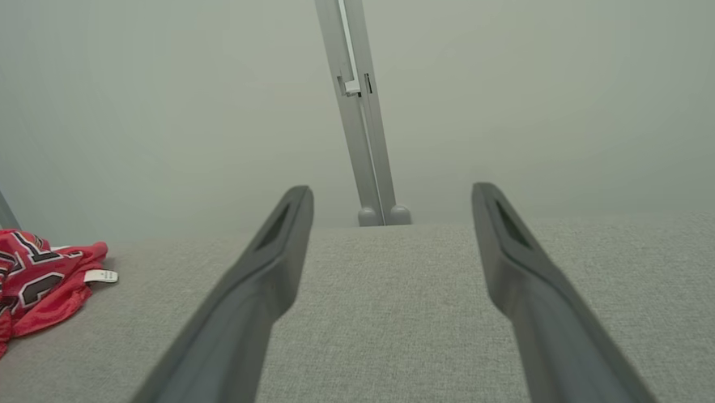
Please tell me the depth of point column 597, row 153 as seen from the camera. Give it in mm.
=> 635 millimetres
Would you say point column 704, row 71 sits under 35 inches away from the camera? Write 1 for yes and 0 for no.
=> 1
